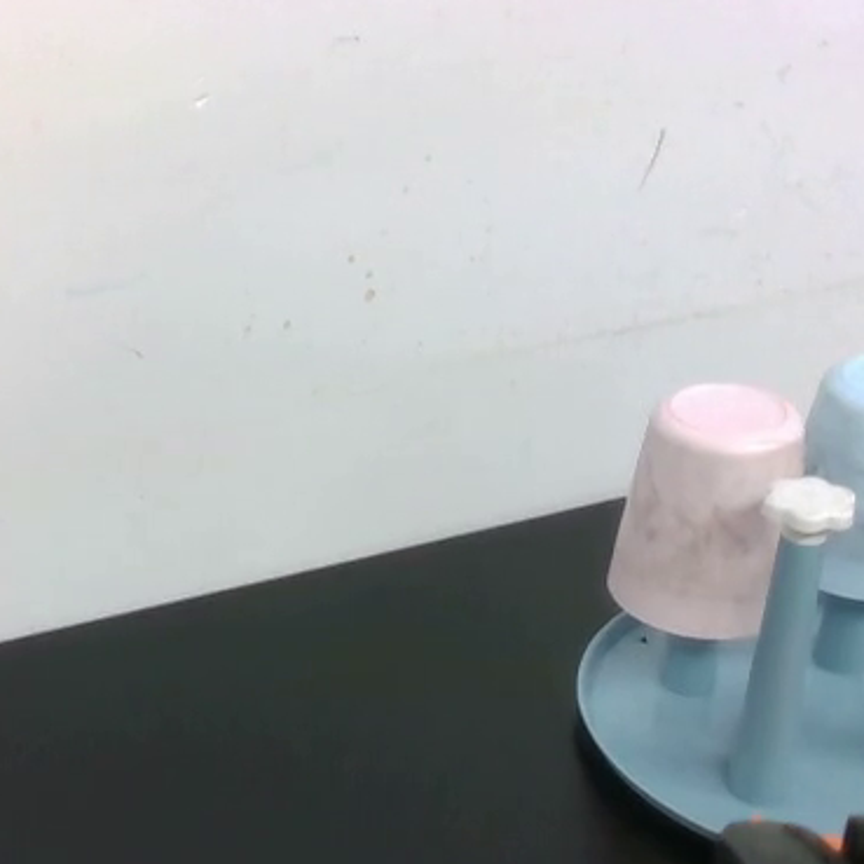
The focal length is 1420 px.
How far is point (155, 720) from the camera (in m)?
0.637
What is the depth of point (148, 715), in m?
0.638
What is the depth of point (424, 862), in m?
0.559
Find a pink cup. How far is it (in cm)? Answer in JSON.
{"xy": [691, 558], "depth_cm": 57.3}
